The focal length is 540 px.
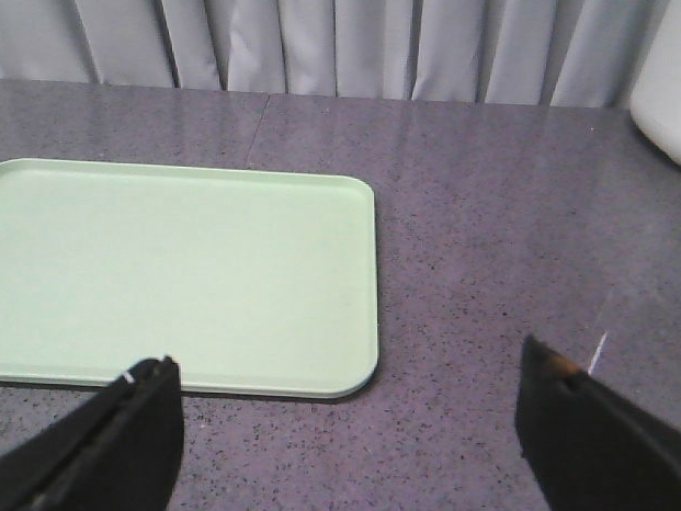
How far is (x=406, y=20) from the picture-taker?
2.152 feet

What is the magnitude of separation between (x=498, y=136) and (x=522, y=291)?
0.279m

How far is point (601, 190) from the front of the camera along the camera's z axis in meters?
0.558

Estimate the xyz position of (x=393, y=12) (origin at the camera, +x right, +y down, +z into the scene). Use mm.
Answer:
(64, -295, 654)

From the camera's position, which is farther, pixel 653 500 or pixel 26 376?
pixel 26 376

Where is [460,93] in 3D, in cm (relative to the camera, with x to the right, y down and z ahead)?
(15.8, -21.4, 71.6)

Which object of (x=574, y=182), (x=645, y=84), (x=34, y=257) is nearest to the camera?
(x=34, y=257)

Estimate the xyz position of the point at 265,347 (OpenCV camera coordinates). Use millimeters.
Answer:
(-51, 63, 373)

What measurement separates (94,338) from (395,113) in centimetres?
46.2

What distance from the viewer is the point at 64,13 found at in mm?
679

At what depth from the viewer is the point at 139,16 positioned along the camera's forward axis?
2.209 ft

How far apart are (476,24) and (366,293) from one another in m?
0.415

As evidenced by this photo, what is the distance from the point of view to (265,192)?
0.526 m

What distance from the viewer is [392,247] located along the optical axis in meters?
0.471

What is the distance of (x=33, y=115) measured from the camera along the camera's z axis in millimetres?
644

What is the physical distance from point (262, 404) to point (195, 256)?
158 millimetres

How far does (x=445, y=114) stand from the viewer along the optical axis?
27.20 inches

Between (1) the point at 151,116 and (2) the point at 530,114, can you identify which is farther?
(2) the point at 530,114

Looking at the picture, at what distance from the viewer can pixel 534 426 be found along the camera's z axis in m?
0.108

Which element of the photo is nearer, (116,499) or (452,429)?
(116,499)

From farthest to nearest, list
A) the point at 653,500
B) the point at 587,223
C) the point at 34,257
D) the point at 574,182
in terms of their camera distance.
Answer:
the point at 574,182
the point at 587,223
the point at 34,257
the point at 653,500

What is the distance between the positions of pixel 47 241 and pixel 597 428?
46.5 centimetres

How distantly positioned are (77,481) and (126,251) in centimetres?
39.7
